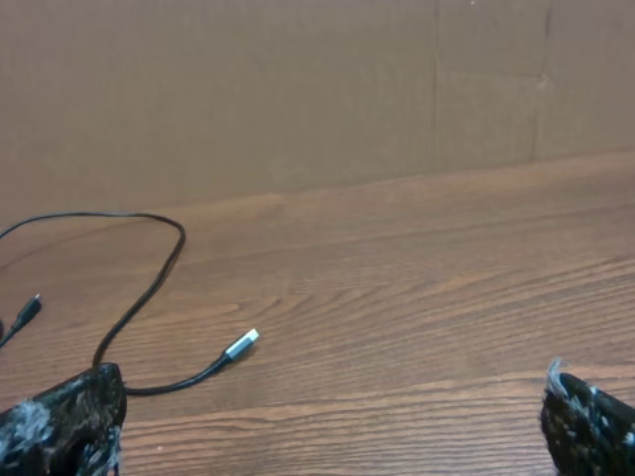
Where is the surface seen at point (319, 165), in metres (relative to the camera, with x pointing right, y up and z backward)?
(0.003, 0.102, -0.612)

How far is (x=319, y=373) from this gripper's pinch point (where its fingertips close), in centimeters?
23.5

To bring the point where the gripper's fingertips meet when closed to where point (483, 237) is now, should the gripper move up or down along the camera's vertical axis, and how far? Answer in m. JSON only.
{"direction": "up", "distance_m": 0.035}

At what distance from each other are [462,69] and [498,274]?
0.303 meters

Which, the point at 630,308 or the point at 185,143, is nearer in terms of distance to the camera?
the point at 630,308

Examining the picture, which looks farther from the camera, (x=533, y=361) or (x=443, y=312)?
(x=443, y=312)

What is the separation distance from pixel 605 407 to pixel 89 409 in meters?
0.095

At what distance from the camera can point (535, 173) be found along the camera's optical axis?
1.865ft

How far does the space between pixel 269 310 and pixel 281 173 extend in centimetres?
27.2

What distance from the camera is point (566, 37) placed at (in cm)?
53.5

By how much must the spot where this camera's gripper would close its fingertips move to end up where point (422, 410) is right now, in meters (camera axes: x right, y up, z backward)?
(0.065, -0.080, -0.184)

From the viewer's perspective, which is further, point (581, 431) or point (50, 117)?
point (50, 117)

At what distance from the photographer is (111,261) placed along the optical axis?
0.514m

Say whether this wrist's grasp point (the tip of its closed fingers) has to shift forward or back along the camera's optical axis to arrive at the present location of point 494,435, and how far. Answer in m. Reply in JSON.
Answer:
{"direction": "forward", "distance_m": 0.161}

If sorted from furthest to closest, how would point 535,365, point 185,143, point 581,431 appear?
1. point 185,143
2. point 535,365
3. point 581,431

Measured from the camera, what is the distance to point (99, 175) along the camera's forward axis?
0.615 metres

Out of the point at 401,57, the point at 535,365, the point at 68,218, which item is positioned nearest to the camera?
the point at 535,365

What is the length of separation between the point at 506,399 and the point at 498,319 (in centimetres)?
8.0

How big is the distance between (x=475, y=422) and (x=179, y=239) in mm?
394

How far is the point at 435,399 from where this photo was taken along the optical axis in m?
0.285

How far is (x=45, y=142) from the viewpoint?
0.592m

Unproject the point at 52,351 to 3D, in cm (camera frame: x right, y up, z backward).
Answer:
(-23.1, -9.9, -38.5)

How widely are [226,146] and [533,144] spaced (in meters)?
0.435

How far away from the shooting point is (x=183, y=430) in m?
0.294

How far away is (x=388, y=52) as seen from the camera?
54.2cm

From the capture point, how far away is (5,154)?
0.600 meters

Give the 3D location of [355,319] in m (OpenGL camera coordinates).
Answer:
(0.033, -0.069, -0.367)
